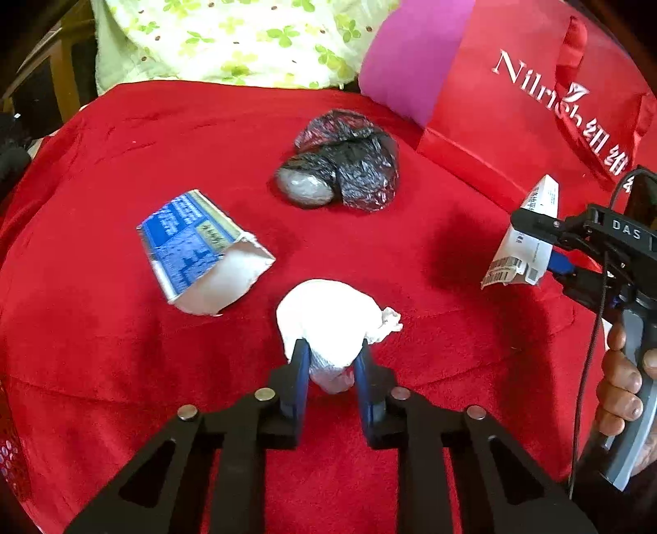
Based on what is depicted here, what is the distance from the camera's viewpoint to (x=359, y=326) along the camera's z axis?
11.5cm

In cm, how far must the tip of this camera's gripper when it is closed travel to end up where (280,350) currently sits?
3.3

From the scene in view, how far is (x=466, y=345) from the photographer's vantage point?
0.16 metres

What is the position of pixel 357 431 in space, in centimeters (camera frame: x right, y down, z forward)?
(1.7, 8.5, 12.3)

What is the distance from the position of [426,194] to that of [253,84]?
0.58 meters

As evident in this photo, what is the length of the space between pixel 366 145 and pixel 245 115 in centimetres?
27.5

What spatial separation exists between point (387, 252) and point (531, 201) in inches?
5.12

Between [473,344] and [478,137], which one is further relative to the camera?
[478,137]

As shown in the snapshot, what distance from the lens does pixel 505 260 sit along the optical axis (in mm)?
142

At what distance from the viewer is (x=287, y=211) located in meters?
0.20

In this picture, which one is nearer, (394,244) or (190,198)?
(190,198)

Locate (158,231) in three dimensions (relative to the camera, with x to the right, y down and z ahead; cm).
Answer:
(-11.5, -3.3, 14.0)

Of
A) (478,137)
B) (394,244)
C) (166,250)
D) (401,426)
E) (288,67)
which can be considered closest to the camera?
(401,426)

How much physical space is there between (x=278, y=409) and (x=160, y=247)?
123 millimetres

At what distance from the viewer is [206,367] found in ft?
0.44

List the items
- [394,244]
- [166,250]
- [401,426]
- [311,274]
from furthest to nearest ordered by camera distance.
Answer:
[394,244]
[311,274]
[166,250]
[401,426]

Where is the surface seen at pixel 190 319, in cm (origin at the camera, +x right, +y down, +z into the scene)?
(-9.2, 2.6, 14.9)

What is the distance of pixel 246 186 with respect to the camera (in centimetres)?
22.4

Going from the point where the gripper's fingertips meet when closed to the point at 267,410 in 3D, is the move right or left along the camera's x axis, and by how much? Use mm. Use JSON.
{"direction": "left", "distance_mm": 19}

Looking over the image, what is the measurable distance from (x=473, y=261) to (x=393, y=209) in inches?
3.53

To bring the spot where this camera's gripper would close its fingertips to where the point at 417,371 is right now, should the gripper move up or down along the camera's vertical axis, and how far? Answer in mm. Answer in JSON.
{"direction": "down", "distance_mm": 23}

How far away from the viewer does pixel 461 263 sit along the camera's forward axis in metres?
0.20

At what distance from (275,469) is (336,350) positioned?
0.08 meters

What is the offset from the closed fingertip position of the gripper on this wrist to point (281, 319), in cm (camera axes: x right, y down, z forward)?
(-2.5, -1.4, 0.2)

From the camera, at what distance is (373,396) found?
0.257 ft

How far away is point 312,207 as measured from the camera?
0.668ft

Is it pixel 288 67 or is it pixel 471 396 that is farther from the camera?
pixel 288 67
